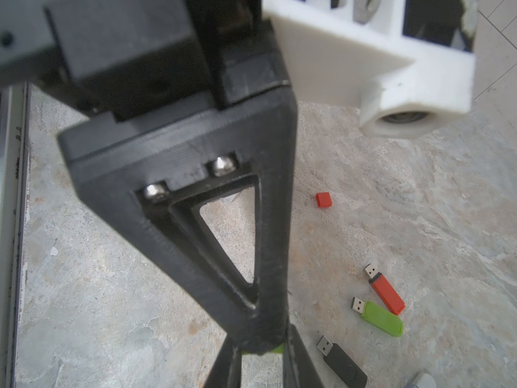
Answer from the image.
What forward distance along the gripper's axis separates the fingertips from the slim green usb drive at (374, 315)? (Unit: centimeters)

10.0

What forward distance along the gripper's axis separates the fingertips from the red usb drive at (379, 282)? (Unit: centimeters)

12.5

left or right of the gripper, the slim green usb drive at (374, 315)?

right

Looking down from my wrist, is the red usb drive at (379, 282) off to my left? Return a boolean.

False

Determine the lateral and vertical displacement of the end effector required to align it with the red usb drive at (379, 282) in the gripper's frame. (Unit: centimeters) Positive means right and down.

(13.0, 9.1)

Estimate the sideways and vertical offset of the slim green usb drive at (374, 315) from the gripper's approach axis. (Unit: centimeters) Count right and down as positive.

(11.8, 10.9)

